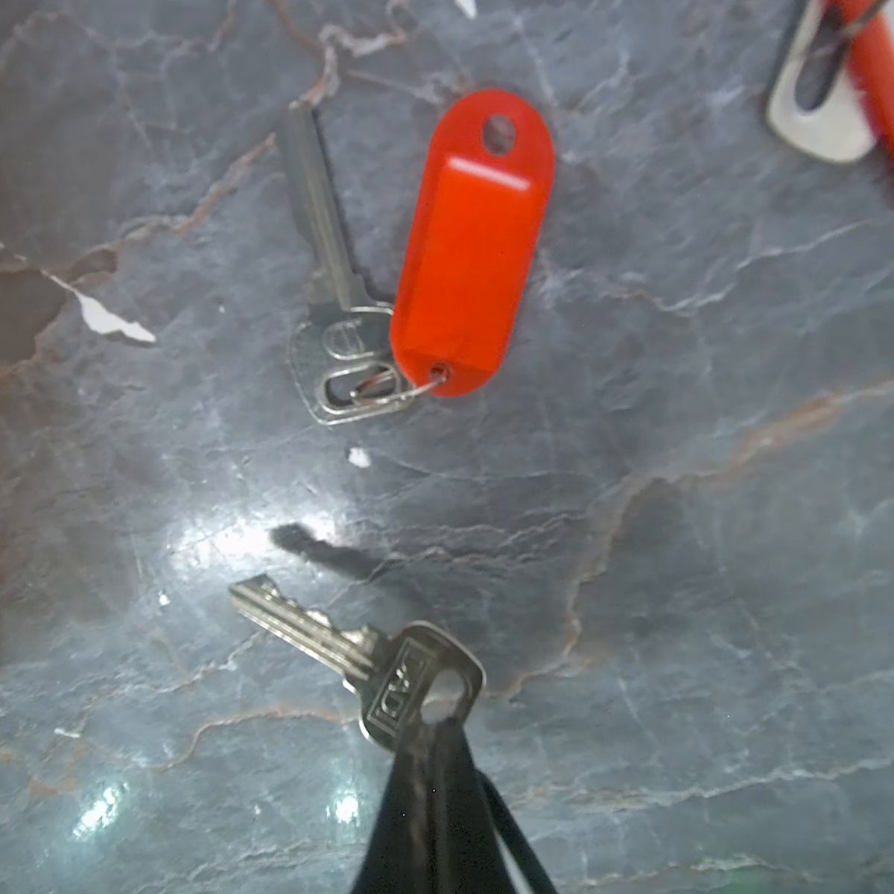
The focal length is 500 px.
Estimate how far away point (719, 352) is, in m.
0.097
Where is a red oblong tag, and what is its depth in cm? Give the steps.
Pixel: (483, 194)
Edges: (413, 228), (531, 258)
Apparent size = √((531 − 413)² + (258 − 228)²) = 122 px
Real size ≈ 2.2 cm
Depth = focal length × real size / apparent size = 500 × 2.2 / 122 = 9.0 cm
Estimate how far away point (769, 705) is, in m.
0.117
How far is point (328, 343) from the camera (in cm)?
9.8
